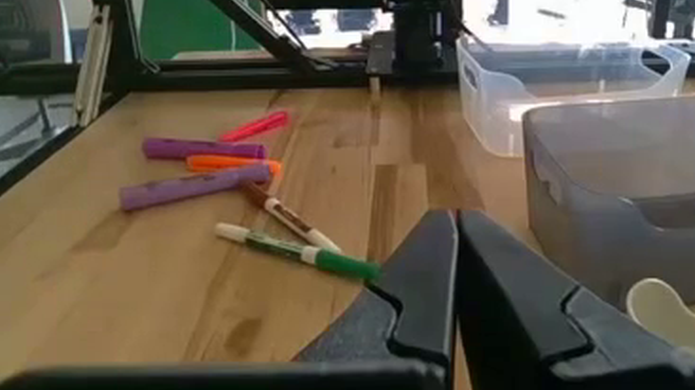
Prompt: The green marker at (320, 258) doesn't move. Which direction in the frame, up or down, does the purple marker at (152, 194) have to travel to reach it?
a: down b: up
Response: a

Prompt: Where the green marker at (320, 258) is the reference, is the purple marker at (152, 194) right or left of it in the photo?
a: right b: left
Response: b

